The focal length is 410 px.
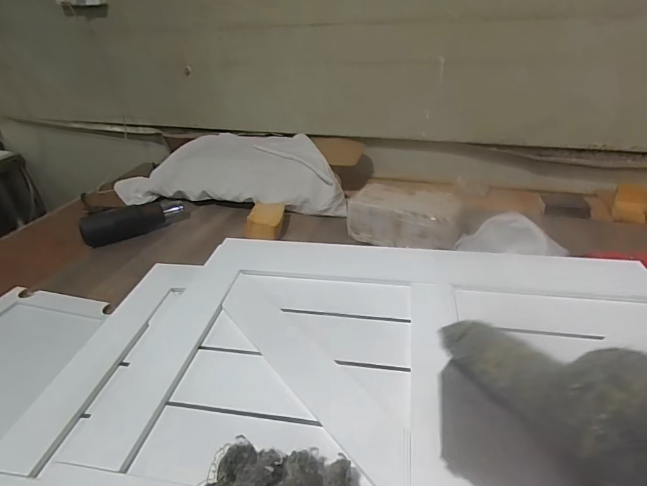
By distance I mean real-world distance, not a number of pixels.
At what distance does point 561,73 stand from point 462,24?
0.28 m

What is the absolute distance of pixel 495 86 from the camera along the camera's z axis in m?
1.09

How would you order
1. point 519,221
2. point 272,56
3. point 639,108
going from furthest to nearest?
point 272,56 → point 639,108 → point 519,221

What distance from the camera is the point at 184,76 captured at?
139.2cm

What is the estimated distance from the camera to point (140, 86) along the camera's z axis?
145.8cm

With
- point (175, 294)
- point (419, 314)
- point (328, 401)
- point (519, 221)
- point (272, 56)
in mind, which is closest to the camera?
point (328, 401)

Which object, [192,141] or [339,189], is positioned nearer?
[339,189]

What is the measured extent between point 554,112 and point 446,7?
38.8 centimetres

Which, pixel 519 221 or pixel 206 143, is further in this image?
pixel 206 143

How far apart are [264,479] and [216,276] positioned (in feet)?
0.81

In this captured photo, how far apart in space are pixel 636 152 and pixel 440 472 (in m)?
1.16

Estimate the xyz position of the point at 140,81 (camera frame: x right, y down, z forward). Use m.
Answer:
(-0.643, -0.567, 1.454)

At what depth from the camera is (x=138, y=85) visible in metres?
1.46

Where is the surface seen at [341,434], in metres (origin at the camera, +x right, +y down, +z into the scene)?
(0.010, 0.112, 0.241)

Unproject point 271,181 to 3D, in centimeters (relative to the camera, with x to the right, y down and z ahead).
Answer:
(-13.8, -16.3, 109.5)

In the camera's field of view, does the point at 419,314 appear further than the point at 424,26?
No

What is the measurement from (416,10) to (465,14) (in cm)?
12.2

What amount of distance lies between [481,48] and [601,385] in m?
1.13

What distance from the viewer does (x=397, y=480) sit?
218 millimetres

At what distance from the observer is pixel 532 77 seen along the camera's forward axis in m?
1.07

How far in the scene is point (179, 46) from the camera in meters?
1.34

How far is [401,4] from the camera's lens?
1.07 m

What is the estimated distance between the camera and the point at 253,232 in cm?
93.2
